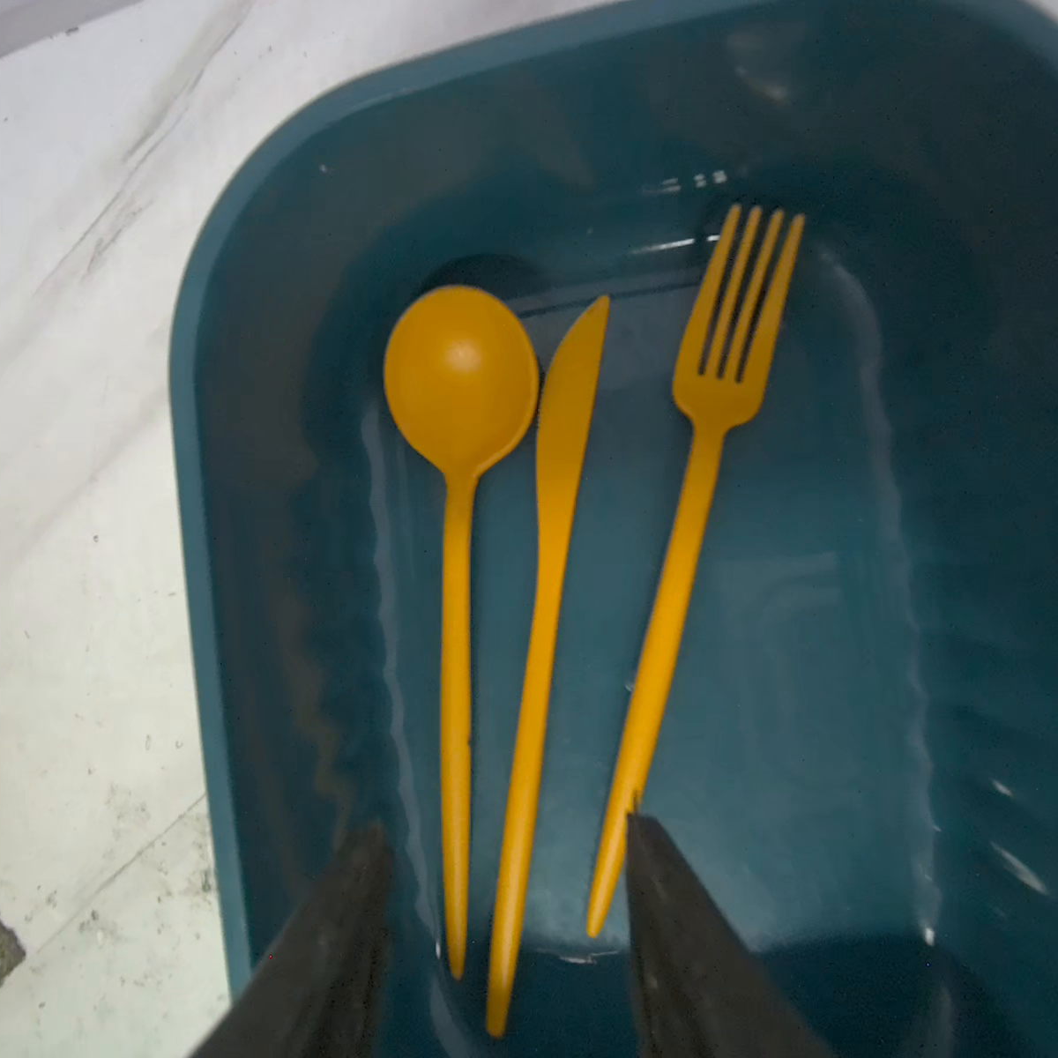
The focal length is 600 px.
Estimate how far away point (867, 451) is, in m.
0.15
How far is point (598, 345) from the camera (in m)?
0.16
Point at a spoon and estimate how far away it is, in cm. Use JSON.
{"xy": [458, 367], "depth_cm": 14.8}
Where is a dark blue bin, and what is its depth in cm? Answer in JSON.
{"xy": [1036, 459], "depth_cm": 10.9}
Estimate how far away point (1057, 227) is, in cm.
9.9
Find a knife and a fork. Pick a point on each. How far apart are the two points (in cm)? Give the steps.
Knife: pixel (555, 549), depth ≈ 16.1 cm
Fork: pixel (696, 512), depth ≈ 15.1 cm
Gap across the image ≈ 3.6 cm
Depth gap = 16.1 - 15.1 = 1.0 cm
Total distance = sqrt(gap across the image^2 + depth gap^2) = sqrt(3.6^2 + 1.0^2) = 3.7 cm
